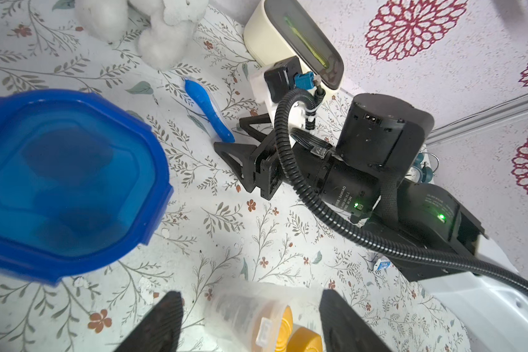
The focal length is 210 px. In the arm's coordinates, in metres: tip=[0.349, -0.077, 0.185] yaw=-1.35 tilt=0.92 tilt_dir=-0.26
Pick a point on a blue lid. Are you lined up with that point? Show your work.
Blue lid: at (61, 144)
Spot straight below the gripper: (176, 274)
Error right in the image ≈ -0.091 m
Error up in the image ≈ 0.072 m
Image right, in the arm's axes = (cos(yaw), sin(yaw)) = (cos(-1.35), sin(-1.35)) = (0.219, -0.976)
Image up, in the arm's axes = (-sin(yaw), cos(yaw)) = (0.976, 0.219)
Move = error right × image right + error up × image up = -0.091 × (0.219, -0.976) + 0.072 × (0.976, 0.219) = (0.050, 0.105) m
New position = tip + move = (0.349, -0.077) + (0.050, 0.105) = (0.399, 0.028) m
Length of the move = √(0.050² + 0.105²) = 0.116 m
Lined up (within 0.02 m)? 0.116 ≥ 0.02, so no
